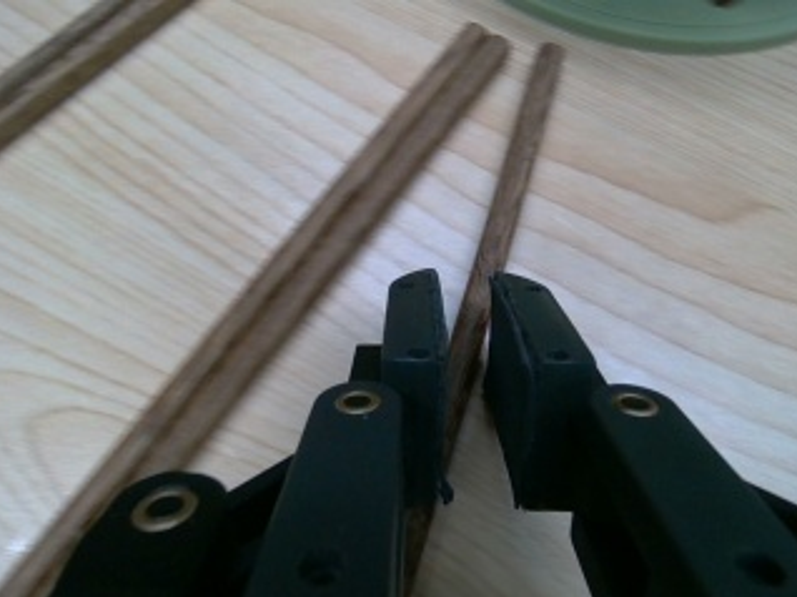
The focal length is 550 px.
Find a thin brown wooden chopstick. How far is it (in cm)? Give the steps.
Position in the image: (176, 425)
Opposite edges: (234, 306), (280, 344)
Size in the image = √((280 - 234)² + (344 - 306)²) = 60 px
Actual size ≈ 1.2 cm
Depth = focal length · actual size / size in the image = 550 · 1.2 / 60 = 11.0 cm
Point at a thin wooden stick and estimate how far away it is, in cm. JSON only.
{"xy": [522, 151], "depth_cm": 13.6}
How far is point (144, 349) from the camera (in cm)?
11.2
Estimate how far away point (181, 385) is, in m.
0.105
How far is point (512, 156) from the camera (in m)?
0.136
